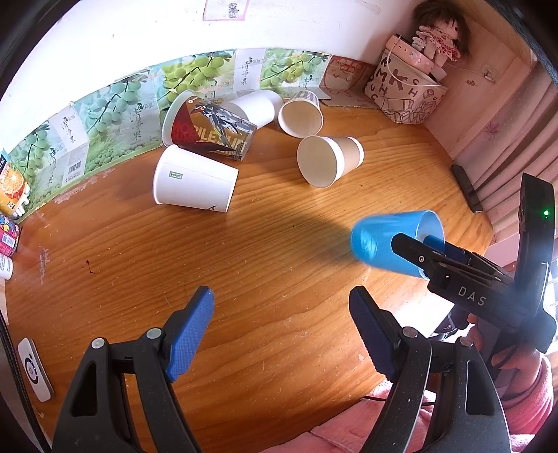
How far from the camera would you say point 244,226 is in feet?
0.84

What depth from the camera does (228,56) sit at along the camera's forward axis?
0.28m

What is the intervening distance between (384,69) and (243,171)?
46.4 cm

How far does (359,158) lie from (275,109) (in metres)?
0.15

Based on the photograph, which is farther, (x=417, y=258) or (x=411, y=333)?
(x=417, y=258)

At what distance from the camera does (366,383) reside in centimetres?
20.1

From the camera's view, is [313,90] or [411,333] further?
[313,90]

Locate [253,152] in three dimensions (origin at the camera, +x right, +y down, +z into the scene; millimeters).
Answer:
(-39, -122, 309)

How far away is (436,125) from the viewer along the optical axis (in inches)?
18.72

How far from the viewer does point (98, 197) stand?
231 millimetres

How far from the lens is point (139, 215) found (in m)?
0.23

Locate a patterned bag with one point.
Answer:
(405, 91)

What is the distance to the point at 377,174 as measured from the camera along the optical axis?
345mm

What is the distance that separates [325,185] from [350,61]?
15.21 inches

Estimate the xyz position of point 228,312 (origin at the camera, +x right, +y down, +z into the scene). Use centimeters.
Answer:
(-5.4, 8.4, 21.3)

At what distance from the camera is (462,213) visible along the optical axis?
37.2cm

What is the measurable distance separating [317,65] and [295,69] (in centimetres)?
5.5

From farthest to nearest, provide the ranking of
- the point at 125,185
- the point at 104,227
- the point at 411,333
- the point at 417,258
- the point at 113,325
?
the point at 125,185 → the point at 104,227 → the point at 113,325 → the point at 417,258 → the point at 411,333
